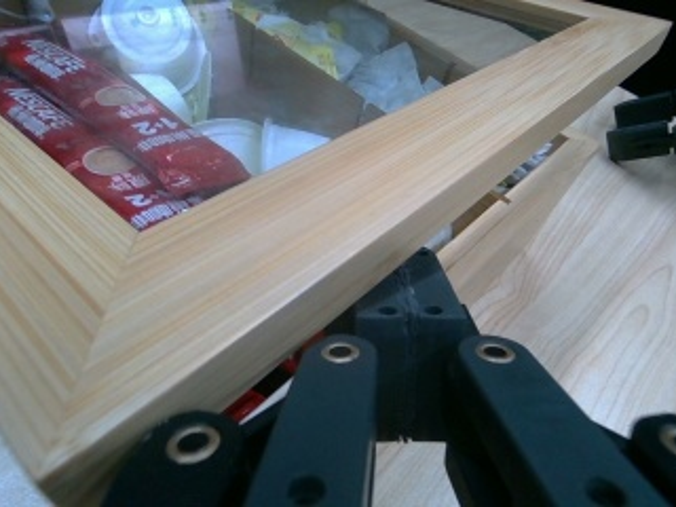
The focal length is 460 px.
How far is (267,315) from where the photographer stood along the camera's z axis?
0.07 metres

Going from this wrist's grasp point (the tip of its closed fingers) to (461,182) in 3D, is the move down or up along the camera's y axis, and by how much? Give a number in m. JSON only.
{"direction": "up", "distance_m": 0.022}

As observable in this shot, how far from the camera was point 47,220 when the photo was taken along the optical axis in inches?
3.02

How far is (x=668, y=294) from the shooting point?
0.26 meters

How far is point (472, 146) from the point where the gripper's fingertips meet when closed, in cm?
3.8

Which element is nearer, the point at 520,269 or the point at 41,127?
the point at 41,127

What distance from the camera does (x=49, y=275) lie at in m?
0.07

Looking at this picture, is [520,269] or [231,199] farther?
[520,269]

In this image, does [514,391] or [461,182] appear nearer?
[514,391]

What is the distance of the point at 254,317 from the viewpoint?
6.7 cm

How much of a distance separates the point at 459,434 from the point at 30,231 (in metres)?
0.08

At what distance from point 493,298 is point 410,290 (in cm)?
16.0

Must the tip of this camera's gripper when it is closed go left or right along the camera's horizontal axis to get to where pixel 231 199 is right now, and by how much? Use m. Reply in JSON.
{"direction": "left", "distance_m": 0.031}

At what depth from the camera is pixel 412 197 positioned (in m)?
0.09

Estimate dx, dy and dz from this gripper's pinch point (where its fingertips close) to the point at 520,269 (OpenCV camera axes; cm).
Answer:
(8.9, 0.1, 13.7)

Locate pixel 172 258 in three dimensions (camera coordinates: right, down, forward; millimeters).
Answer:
(-27, 1, 74)

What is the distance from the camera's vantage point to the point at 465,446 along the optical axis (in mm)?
72

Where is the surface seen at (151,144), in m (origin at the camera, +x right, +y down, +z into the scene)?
(-0.054, -0.032, 0.133)

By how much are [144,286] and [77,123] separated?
10.3 cm

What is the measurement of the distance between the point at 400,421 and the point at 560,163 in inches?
5.86

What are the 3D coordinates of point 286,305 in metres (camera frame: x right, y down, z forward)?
(-0.008, 0.008, 0.069)

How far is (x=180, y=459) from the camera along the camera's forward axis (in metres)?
0.05

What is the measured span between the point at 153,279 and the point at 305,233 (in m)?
0.03

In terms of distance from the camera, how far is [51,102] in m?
0.15

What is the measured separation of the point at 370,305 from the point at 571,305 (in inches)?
7.79

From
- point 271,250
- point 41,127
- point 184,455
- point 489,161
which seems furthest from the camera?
point 41,127

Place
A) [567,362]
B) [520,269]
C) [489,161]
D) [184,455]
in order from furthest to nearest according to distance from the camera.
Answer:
[520,269] > [567,362] > [489,161] > [184,455]
